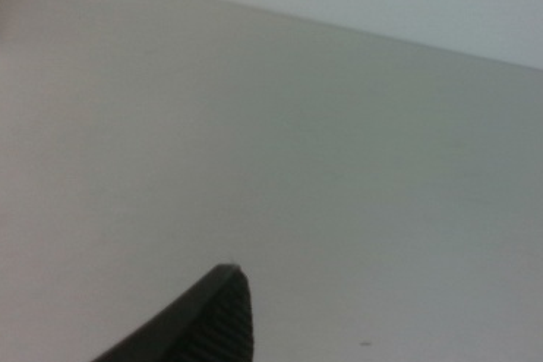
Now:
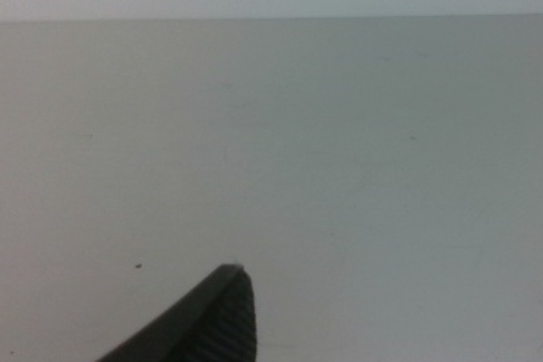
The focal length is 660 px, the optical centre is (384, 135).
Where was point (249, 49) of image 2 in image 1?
[485, 98]
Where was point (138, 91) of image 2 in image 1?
[381, 130]
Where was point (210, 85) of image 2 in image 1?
[445, 139]
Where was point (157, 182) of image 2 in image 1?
[392, 249]
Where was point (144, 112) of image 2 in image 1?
[385, 157]
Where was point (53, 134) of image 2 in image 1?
[308, 164]
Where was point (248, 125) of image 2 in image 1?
[477, 200]
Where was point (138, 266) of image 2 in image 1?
[372, 344]
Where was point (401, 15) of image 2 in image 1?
out of view
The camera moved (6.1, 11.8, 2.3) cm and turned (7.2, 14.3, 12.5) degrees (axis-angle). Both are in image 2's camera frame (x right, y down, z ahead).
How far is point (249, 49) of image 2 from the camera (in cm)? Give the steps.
In image 1: (485, 98)
Lens distortion: small
Corrected for the turn = (485, 98) rotated by (-7.2, -14.3, -12.5) degrees = (319, 178)
Shift in y = 178 - 49 = 129 px
Pixels from centre = 178 - 135 = 43 px
Depth = (focal length × move down - pixels from centre × move ahead) / shift = (660 × 11.8 - 43 × 2.3) / 129 = (7788 - 98.9) / 129 = 7689.1 / 129 = 59.6 cm
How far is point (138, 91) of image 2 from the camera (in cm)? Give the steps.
In image 1: (381, 130)
Lens distortion: small
Corrected for the turn = (381, 130) rotated by (-7.2, -14.3, -12.5) degrees = (221, 234)
Shift in y = 234 - 91 = 143 px
Pixels from centre = 234 - 135 = 99 px
Depth = (focal length × move down - pixels from centre × move ahead) / shift = (660 × 11.8 - 99 × 2.3) / 143 = (7788 - 227.7) / 143 = 7560.3 / 143 = 52.9 cm
